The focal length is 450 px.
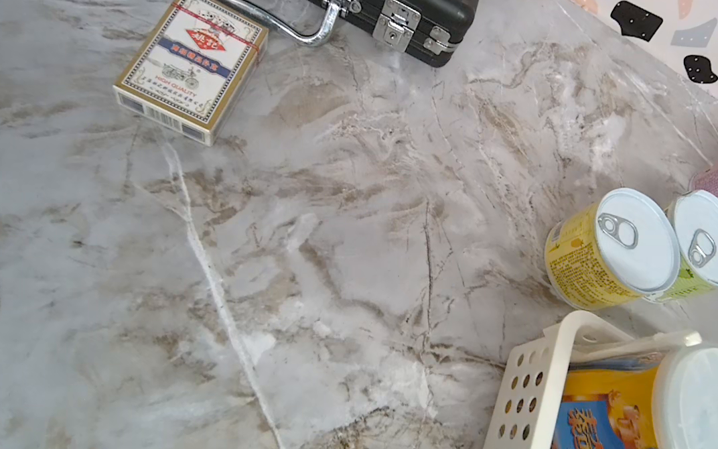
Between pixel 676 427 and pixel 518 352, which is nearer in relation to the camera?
pixel 676 427

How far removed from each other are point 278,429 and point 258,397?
20 millimetres

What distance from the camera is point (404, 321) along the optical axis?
30.4 centimetres

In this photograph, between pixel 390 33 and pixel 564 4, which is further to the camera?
pixel 564 4

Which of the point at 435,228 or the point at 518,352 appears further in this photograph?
the point at 435,228

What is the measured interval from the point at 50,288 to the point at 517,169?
0.322m

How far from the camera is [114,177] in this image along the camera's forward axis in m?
0.292

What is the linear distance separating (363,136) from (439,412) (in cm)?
19.0

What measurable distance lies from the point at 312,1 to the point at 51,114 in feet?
0.613

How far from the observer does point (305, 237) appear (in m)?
0.307

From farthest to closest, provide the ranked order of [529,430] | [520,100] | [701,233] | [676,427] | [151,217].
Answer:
1. [520,100]
2. [701,233]
3. [151,217]
4. [529,430]
5. [676,427]

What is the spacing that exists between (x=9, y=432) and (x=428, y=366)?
0.724 feet

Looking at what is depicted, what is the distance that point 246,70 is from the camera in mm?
314

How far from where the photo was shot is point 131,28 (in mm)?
325

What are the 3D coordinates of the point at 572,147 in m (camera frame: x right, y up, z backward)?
(0.197, 0.066, -0.389)

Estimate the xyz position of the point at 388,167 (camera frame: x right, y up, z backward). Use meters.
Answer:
(0.024, 0.040, -0.338)

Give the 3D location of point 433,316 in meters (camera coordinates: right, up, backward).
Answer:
(0.053, -0.060, -0.309)

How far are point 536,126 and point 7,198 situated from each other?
1.224 feet

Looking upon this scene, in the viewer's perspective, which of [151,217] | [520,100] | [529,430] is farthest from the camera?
[520,100]

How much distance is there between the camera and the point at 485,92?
1.261 feet

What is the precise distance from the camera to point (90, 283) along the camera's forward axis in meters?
0.272

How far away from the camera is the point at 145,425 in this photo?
0.256m

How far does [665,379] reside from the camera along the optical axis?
0.571ft
